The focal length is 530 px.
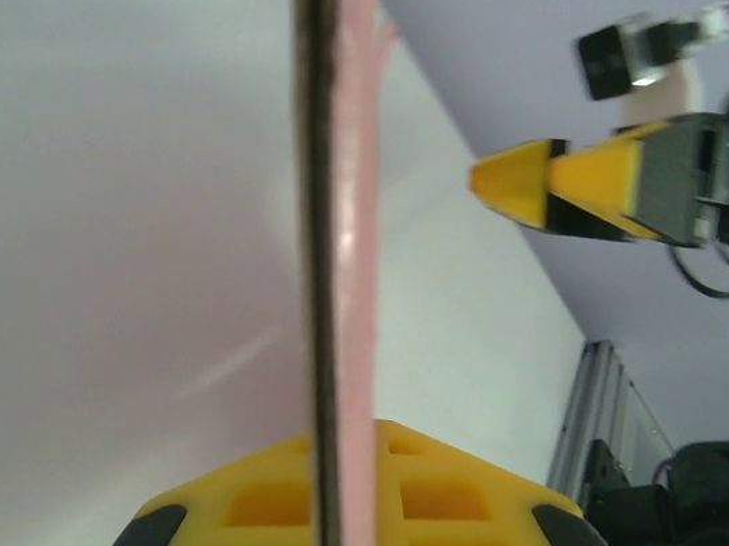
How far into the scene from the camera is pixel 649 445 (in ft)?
2.37

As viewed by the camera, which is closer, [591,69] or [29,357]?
[29,357]

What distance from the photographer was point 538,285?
0.70 metres

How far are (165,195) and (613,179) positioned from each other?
0.786 ft

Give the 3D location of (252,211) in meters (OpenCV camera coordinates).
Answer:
(-0.077, -0.042, 0.359)

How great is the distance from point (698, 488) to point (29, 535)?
46.1cm

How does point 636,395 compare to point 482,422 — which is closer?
point 482,422

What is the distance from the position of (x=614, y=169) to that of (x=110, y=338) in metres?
0.25

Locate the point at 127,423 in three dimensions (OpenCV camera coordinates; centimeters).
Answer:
(-10.9, 6.9, 24.0)

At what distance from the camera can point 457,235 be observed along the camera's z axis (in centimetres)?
58.3

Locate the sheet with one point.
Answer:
(349, 199)

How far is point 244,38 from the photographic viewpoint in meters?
0.44

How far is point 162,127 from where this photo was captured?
1.078 feet

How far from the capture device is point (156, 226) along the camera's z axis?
0.968ft

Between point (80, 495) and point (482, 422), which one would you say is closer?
point (80, 495)

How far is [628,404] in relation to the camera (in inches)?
28.64

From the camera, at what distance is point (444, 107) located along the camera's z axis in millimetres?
704

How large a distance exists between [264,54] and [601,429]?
1.792 ft
